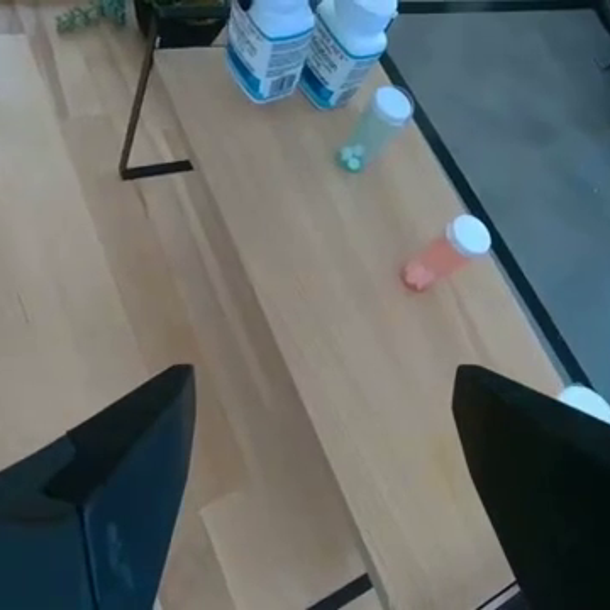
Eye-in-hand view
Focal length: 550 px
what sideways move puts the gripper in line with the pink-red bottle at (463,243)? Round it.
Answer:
right: 11 cm
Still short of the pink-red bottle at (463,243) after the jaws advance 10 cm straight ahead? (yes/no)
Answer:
yes
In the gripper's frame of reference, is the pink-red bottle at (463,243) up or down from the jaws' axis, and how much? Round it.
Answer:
down: 3 cm
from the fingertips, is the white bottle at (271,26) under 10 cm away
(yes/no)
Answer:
no
